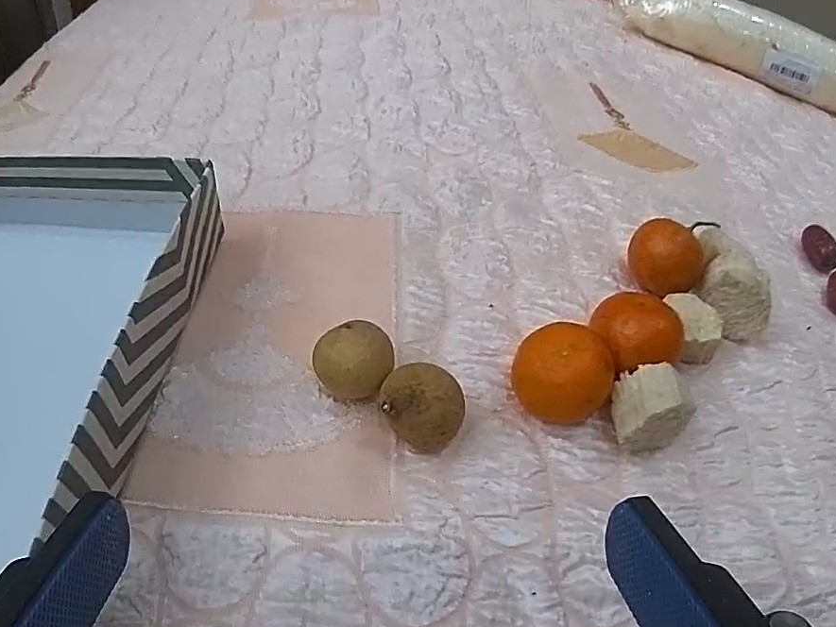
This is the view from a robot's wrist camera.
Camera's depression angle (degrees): 48
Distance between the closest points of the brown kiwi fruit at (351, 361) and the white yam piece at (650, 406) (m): 0.070
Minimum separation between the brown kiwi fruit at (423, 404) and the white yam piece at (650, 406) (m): 0.049
